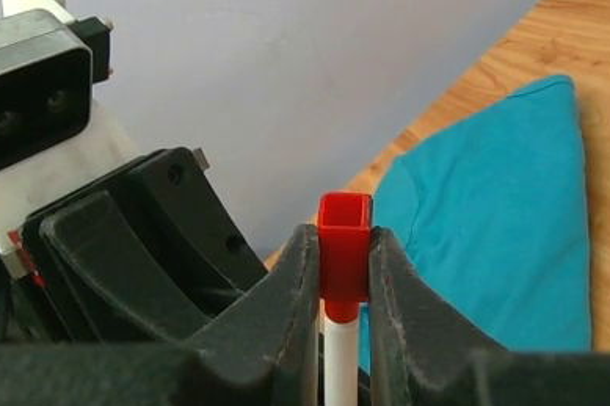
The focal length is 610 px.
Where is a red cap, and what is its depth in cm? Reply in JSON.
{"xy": [344, 213], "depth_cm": 13.8}
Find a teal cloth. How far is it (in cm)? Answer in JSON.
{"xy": [483, 203], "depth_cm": 53.8}
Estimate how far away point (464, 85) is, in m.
0.75
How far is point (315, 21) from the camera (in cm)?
75.0
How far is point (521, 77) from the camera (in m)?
0.69
